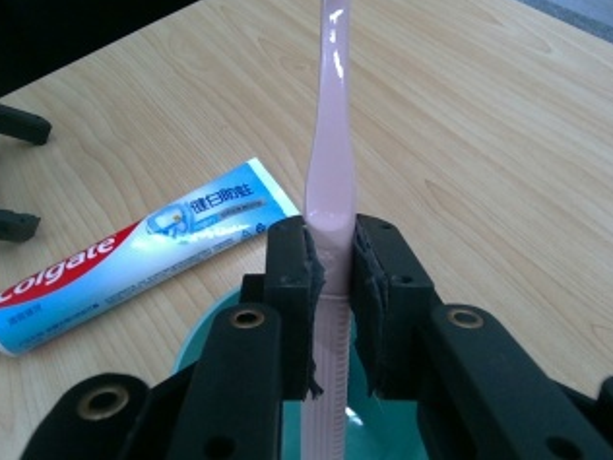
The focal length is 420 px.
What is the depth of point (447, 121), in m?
0.312
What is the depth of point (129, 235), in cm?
25.5
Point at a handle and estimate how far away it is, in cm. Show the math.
Position in the image: (330, 179)
Edges: (309, 226), (353, 227)
Size in the image = √((353 - 309)² + (227 - 226)²) = 44 px
Real size ≈ 1.0 cm
Depth = focal length · real size / size in the image = 420 · 1.0 / 44 = 9.5 cm
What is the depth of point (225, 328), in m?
0.068
